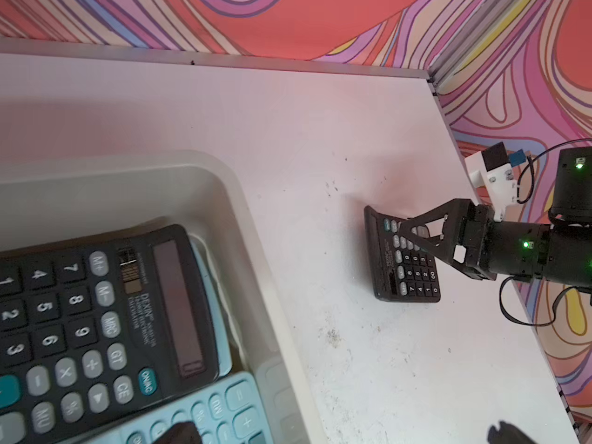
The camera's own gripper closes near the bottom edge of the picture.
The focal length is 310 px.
Input: Relative to my fingertips, how far to the side is the cream-white storage box @ x=260, y=260 (cm)?
Output: left: 5.6
Input: how far is the black calculator @ x=76, y=338 away from the gripper tips
(Unit: cm) Leave out the unit.
Output: 20.8
Input: How far in front of the end effector tip, along its axis, is the cream-white storage box @ x=260, y=260 (cm)? Leave out the unit.
Output: 13.4
